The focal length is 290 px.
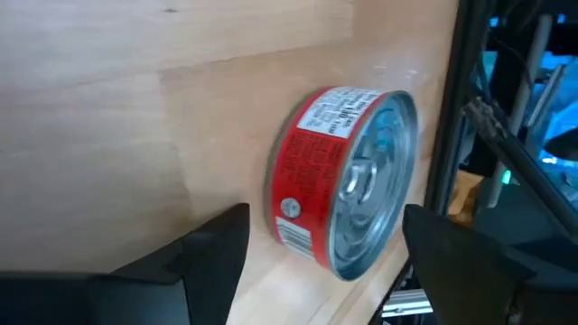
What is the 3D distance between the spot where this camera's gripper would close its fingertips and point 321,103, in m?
0.045

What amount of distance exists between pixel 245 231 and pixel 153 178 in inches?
1.40

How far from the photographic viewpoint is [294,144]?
11.3cm

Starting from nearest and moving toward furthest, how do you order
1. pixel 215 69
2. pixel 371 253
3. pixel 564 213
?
pixel 215 69, pixel 371 253, pixel 564 213

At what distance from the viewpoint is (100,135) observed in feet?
0.216

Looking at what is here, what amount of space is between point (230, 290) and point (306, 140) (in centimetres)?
5.8

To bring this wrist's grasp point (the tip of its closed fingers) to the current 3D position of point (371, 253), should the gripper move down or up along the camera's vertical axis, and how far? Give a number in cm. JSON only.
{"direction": "down", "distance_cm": 2.6}

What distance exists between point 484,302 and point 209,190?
3.12 inches

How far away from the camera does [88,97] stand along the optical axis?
0.062 m

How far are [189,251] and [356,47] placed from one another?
125mm

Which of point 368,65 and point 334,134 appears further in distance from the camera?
point 368,65

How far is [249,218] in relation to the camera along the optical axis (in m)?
0.114

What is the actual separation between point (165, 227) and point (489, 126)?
0.325m

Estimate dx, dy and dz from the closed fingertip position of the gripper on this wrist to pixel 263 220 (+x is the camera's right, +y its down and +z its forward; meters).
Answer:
(-0.022, 0.005, 0.014)

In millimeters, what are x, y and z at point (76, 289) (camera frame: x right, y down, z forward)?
(-26, 15, 35)

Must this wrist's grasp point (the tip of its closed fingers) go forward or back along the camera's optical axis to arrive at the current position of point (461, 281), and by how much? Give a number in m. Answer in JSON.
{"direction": "back", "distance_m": 0.040}

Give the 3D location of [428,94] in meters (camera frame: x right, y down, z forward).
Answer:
(0.130, -0.067, 0.276)

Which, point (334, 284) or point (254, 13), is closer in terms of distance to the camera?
point (254, 13)

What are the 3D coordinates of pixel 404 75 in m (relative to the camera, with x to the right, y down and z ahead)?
(0.081, -0.065, 0.210)

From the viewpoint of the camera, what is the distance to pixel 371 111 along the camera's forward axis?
0.356ft

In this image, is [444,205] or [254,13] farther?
[444,205]

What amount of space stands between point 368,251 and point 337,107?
75mm

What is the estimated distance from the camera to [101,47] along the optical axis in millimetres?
62

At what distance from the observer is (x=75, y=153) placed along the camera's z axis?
63 millimetres

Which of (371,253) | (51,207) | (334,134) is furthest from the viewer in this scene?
(371,253)

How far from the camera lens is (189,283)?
0.200 feet

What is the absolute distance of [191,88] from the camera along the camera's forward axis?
80 millimetres
